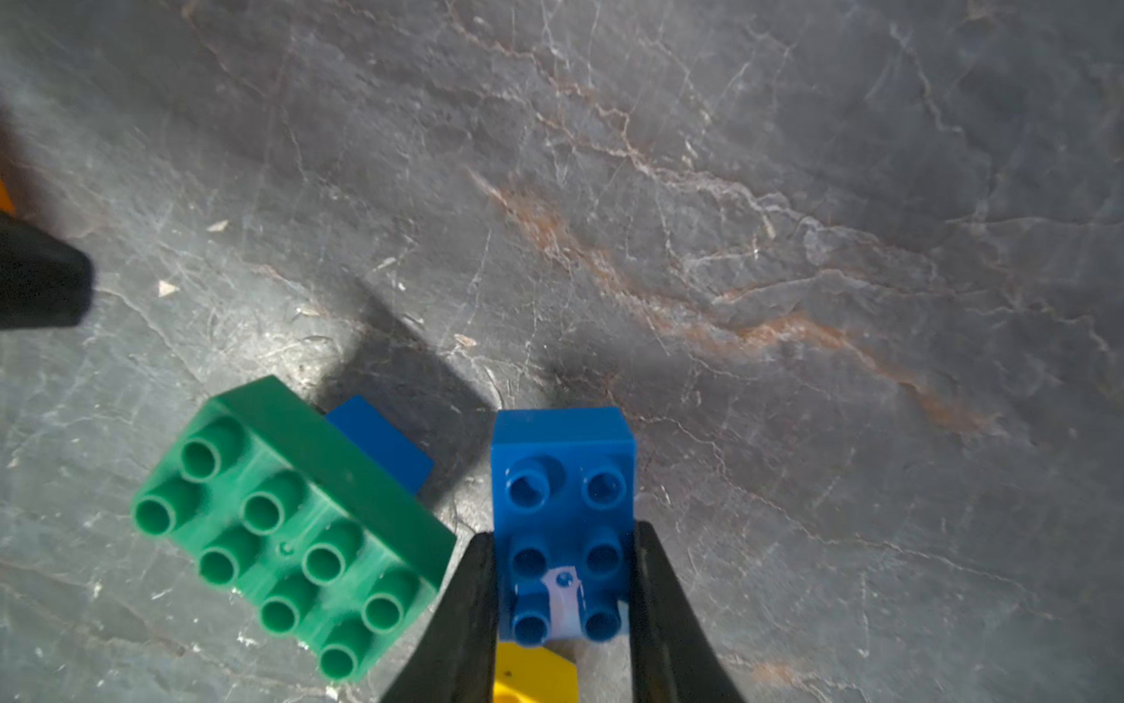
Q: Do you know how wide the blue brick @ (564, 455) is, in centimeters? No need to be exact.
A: ~3 cm
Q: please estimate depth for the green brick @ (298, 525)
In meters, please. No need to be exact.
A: ~0.09 m
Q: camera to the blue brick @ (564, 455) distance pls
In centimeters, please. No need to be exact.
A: ~9 cm
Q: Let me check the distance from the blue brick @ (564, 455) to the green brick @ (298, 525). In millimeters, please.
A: ~60 mm
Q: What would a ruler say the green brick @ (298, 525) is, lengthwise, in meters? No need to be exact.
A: ~0.06 m
